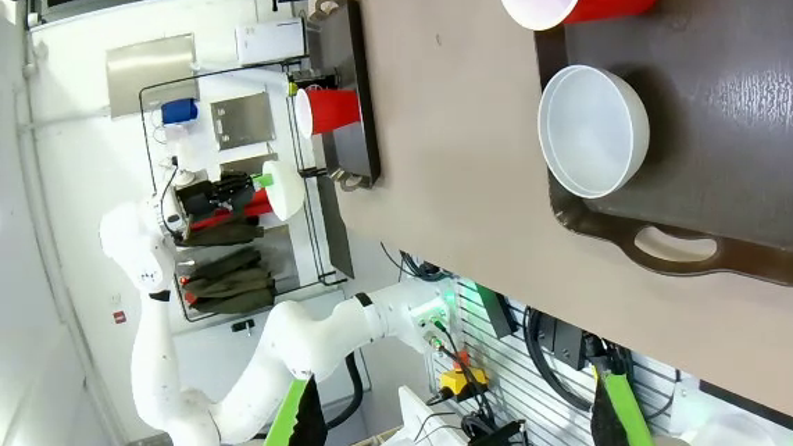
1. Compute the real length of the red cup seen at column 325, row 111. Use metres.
about 0.127 metres
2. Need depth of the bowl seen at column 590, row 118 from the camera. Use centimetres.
about 45.1 centimetres
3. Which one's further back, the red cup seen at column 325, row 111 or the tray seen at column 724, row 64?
the red cup
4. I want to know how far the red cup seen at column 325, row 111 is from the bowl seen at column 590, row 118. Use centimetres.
about 59.8 centimetres
